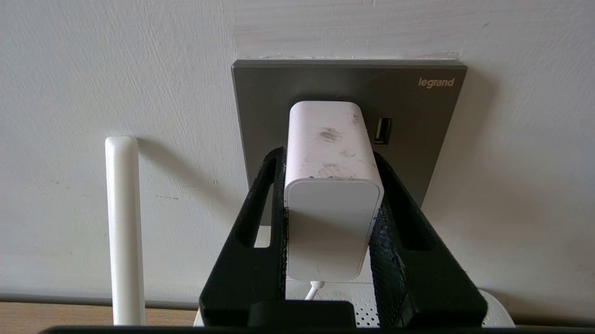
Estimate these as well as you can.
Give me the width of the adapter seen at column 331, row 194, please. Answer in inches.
about 1.2 inches
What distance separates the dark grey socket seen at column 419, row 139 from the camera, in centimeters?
about 13.0 centimeters
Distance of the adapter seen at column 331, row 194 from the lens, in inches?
about 3.6 inches
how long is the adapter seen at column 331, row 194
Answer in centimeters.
about 7.1 centimeters
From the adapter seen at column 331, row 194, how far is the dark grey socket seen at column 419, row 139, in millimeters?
about 60 millimeters
